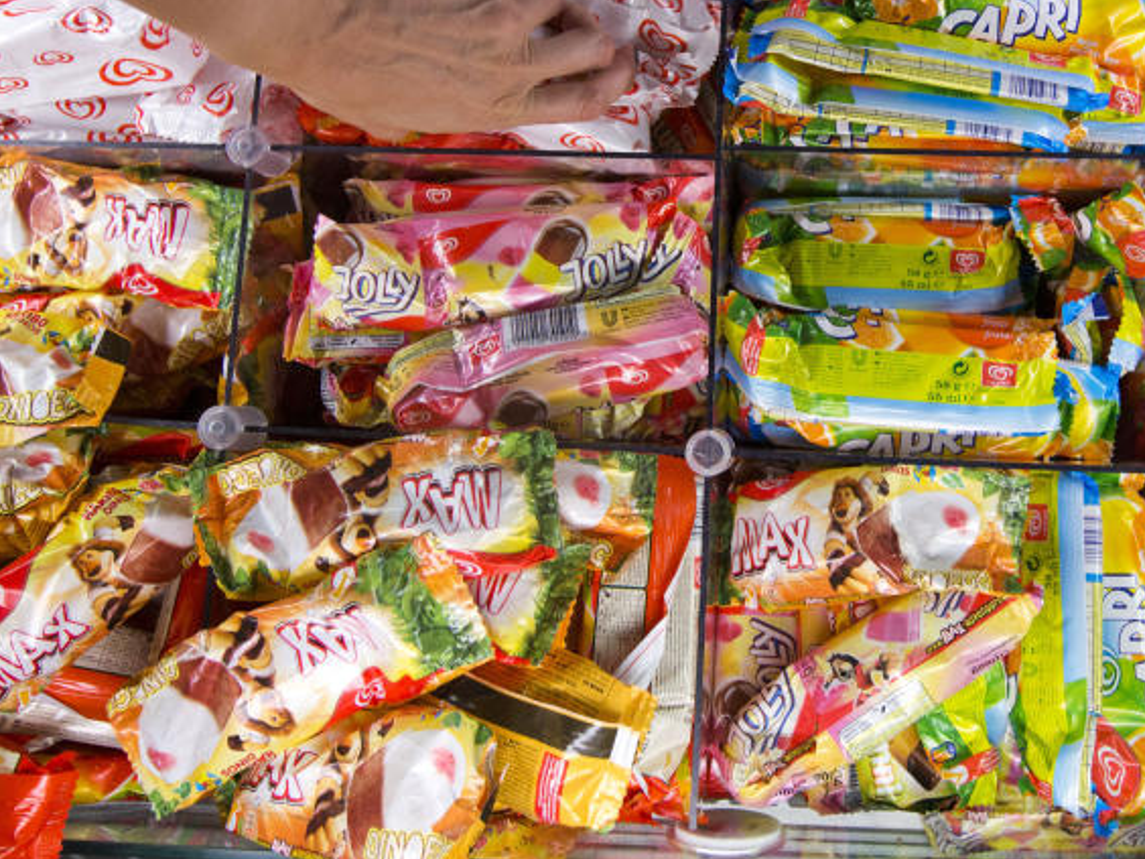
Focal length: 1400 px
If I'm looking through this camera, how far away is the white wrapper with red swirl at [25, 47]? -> About 0.618 m.
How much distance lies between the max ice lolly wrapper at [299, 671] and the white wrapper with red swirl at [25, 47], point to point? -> About 0.303 m.
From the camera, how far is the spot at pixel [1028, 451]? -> About 0.626 m.
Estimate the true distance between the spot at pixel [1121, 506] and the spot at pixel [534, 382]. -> About 0.270 m.
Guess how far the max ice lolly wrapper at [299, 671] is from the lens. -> About 0.534 m.
